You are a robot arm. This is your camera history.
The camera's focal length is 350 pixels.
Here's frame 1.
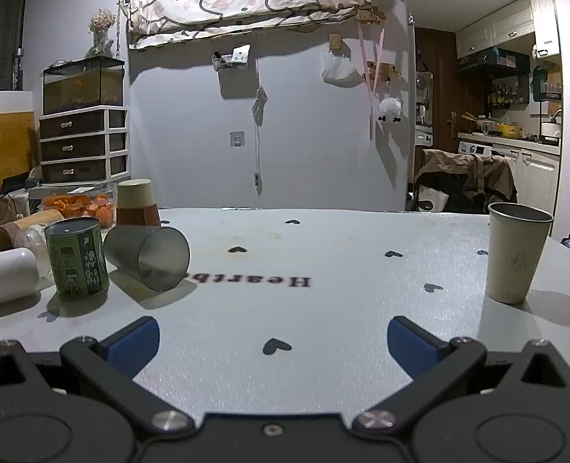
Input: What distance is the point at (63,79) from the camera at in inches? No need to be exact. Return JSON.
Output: {"result_in": 43}
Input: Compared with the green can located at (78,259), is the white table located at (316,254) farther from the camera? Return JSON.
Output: {"result": true}
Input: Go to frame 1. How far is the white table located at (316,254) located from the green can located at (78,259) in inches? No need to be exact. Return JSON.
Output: {"result_in": 13}
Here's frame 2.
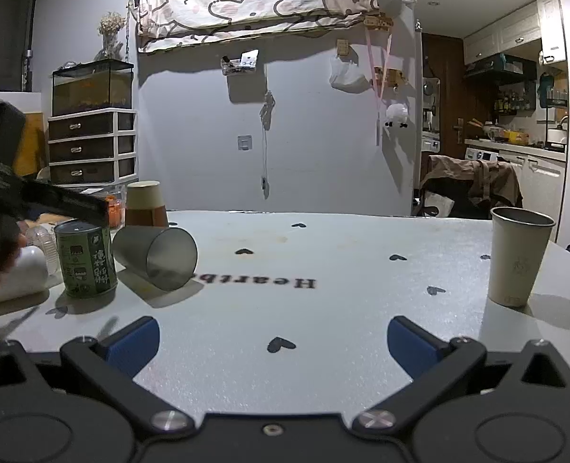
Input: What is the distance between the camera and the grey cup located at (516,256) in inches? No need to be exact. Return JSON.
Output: {"result_in": 13}
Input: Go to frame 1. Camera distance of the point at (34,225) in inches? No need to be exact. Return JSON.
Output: {"result_in": 16}
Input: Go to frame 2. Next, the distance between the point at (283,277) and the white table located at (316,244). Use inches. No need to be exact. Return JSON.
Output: {"result_in": 5}
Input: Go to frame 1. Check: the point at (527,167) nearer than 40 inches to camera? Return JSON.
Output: {"result": false}
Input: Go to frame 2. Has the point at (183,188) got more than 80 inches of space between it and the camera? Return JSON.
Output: {"result": false}
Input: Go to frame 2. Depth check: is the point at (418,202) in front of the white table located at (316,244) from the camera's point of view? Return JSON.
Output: {"result": false}
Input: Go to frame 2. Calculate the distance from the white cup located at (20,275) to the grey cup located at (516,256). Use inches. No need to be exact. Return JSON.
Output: {"result_in": 23}
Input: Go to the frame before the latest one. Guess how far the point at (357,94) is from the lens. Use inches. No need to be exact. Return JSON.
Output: {"result_in": 48}
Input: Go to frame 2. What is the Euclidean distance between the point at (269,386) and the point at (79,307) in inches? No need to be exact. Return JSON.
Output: {"result_in": 10}
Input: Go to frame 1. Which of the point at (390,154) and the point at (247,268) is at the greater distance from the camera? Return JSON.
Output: {"result": "point at (390,154)"}
